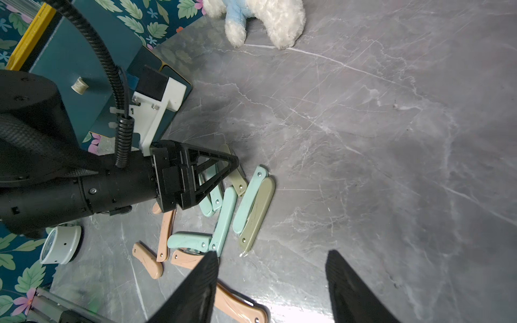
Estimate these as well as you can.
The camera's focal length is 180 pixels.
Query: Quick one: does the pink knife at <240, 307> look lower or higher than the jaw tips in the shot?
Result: lower
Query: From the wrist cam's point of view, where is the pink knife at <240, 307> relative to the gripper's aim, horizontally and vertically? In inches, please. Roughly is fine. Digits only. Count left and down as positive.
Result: (1, 7)
